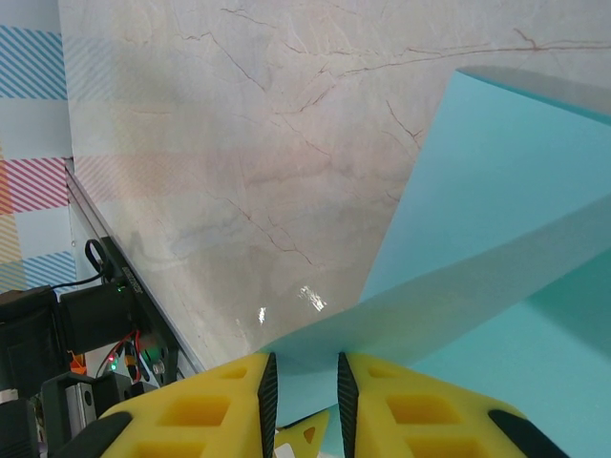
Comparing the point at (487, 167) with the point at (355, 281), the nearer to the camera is the point at (487, 167).
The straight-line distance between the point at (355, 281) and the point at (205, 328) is 16.6 centimeters.
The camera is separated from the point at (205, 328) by 28.1 centimeters.
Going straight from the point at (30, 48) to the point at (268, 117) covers 49.1 centimeters.
